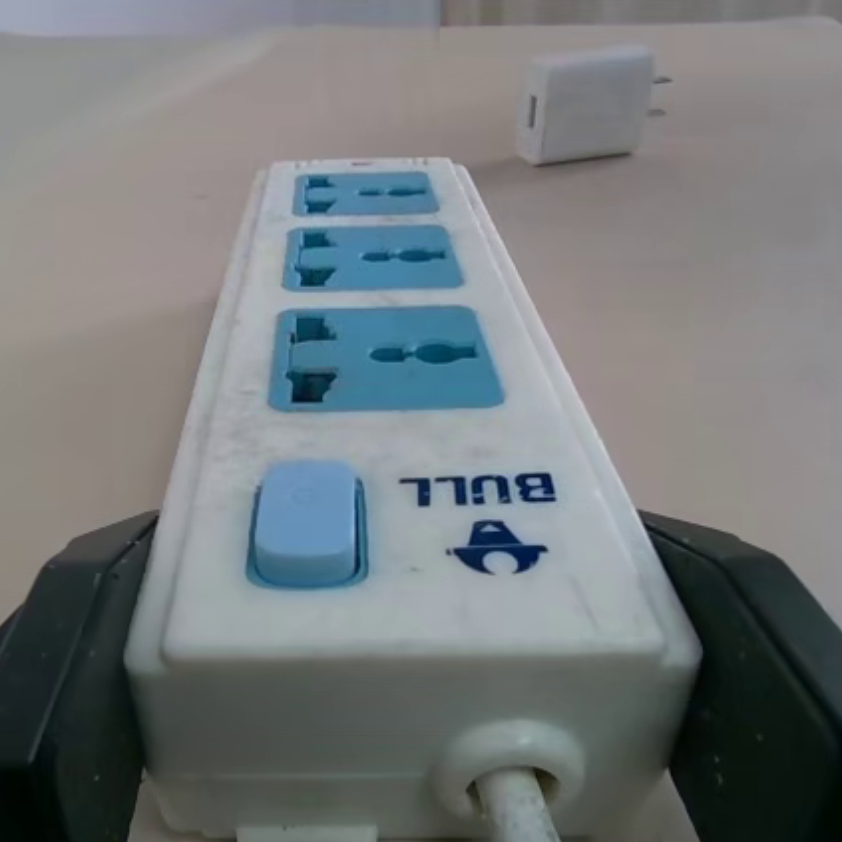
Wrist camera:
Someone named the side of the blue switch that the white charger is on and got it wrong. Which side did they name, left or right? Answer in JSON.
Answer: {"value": "left"}
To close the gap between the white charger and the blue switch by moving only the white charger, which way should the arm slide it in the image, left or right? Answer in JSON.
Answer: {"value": "left"}
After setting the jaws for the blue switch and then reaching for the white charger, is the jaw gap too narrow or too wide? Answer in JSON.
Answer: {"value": "too narrow"}
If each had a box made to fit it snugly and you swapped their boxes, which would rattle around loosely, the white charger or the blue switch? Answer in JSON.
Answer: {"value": "the blue switch"}
